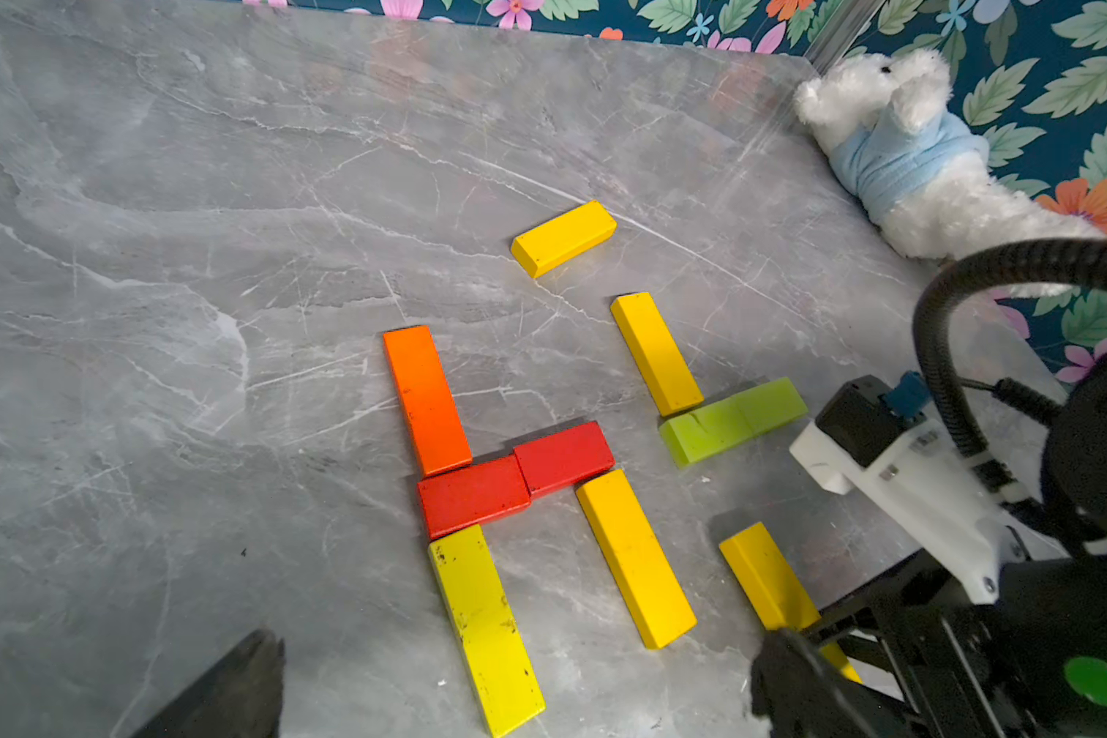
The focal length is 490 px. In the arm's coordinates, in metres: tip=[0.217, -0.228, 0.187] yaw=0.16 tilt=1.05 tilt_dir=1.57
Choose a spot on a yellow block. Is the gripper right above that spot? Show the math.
Yellow block: at (483, 620)
Where the gripper would land: (431, 681)
Gap right in the picture ≈ 0.022 m
Gap up in the picture ≈ 0.025 m
Picture right, in the arm's axes = (cos(yaw), sin(yaw)) = (cos(0.16), sin(0.16)) = (0.987, 0.159)
Picture up, in the arm's axes = (-sin(yaw), cos(yaw)) = (-0.159, 0.987)
Move = gap right × picture right + gap up × picture up = 0.022 × (0.987, 0.159) + 0.025 × (-0.159, 0.987) = (0.018, 0.028) m
New position = tip + move = (0.217, -0.228) + (0.018, 0.028) = (0.235, -0.200) m
Distance to move = √(0.018² + 0.028²) = 0.033 m
Lined up (within 0.02 m)? 0.033 ≥ 0.02, so no
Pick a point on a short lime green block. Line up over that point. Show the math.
Short lime green block: at (713, 428)
Where the gripper would land: (431, 681)
Gap right in the picture ≈ 0.175 m
Gap up in the picture ≈ 0.141 m
Picture right, in the arm's axes = (cos(yaw), sin(yaw)) = (cos(0.16), sin(0.16)) = (0.987, 0.159)
Picture up, in the arm's axes = (-sin(yaw), cos(yaw)) = (-0.159, 0.987)
Move = gap right × picture right + gap up × picture up = 0.175 × (0.987, 0.159) + 0.141 × (-0.159, 0.987) = (0.150, 0.167) m
New position = tip + move = (0.217, -0.228) + (0.150, 0.167) = (0.367, -0.061) m
Distance to move = √(0.150² + 0.167²) = 0.224 m
Lined up already (within 0.02 m)? 0.224 ≥ 0.02, so no
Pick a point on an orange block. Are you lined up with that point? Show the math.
Orange block: at (430, 410)
Where the gripper would land: (431, 681)
Gap right in the picture ≈ -0.017 m
Gap up in the picture ≈ 0.127 m
Picture right, in the arm's axes = (cos(yaw), sin(yaw)) = (cos(0.16), sin(0.16)) = (0.987, 0.159)
Picture up, in the arm's axes = (-sin(yaw), cos(yaw)) = (-0.159, 0.987)
Move = gap right × picture right + gap up × picture up = -0.017 × (0.987, 0.159) + 0.127 × (-0.159, 0.987) = (-0.037, 0.123) m
New position = tip + move = (0.217, -0.228) + (-0.037, 0.123) = (0.180, -0.105) m
Distance to move = √((-0.037)² + 0.123²) = 0.128 m
Lined up (within 0.02 m)? 0.128 ≥ 0.02, so no
